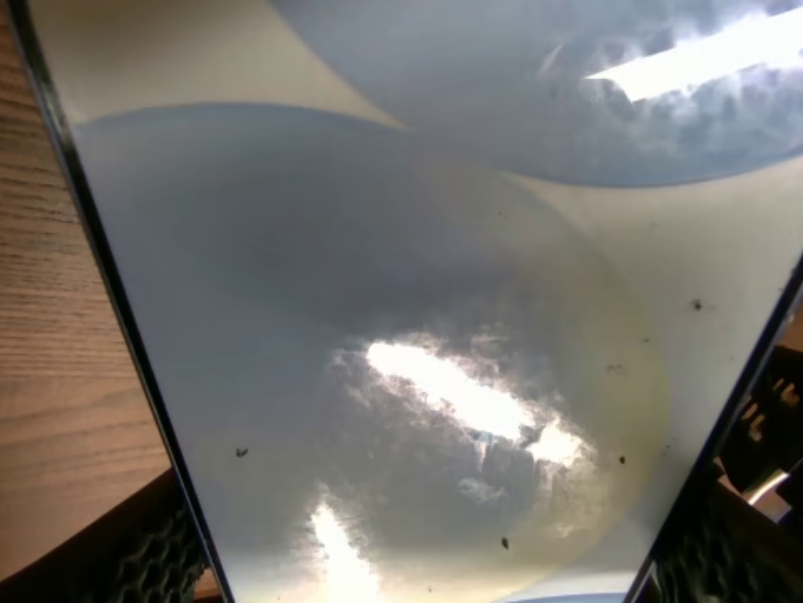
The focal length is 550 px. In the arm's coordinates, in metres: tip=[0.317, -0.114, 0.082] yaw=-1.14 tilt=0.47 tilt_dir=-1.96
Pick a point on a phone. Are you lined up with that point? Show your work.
Phone: at (464, 215)
Where the gripper would land: (305, 202)
Offset right in the image ≈ 0.009 m
Offset up in the image ≈ 0.054 m, ignoring height (the point only appears below the landing spot because of the viewpoint)
Image right, in the arm's axes = (cos(yaw), sin(yaw)) = (cos(-1.14), sin(-1.14)) = (0.418, -0.909)
Image up, in the arm's axes = (-sin(yaw), cos(yaw)) = (0.909, 0.418)
Move = offset right × image right + offset up × image up = 0.009 × (0.418, -0.909) + 0.054 × (0.909, 0.418) = (0.053, 0.014) m
New position = tip + move = (0.317, -0.114) + (0.053, 0.014) = (0.370, -0.100) m
Distance to move = √(0.053² + 0.014²) = 0.055 m
Lined up (within 0.02 m)? 0.055 ≥ 0.02, so no
